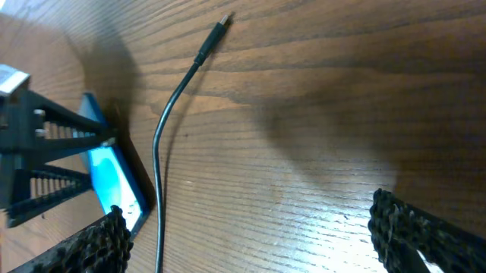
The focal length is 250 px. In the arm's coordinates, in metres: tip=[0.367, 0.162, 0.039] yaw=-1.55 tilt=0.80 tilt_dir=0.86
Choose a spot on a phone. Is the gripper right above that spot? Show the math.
Phone: at (114, 178)
Going straight down, the gripper lands at: (297, 204)
Gap right in the picture ≈ -0.182 m
Gap up in the picture ≈ 0.003 m
Picture right, in the arm's axes = (cos(yaw), sin(yaw)) = (cos(-1.55), sin(-1.55)) = (0.021, -1.000)
Picture up, in the arm's axes = (-sin(yaw), cos(yaw)) = (1.000, 0.021)
Move = gap right * picture right + gap up * picture up = -0.182 * (0.021, -1.000) + 0.003 * (1.000, 0.021) = (-0.001, 0.182) m
Goal = tip + move = (0.367, 0.162) + (-0.001, 0.182) = (0.366, 0.344) m
Distance to move = sqrt((-0.001)^2 + 0.182^2) = 0.182 m
Lined up (within 0.02 m)? 0.182 >= 0.02, so no
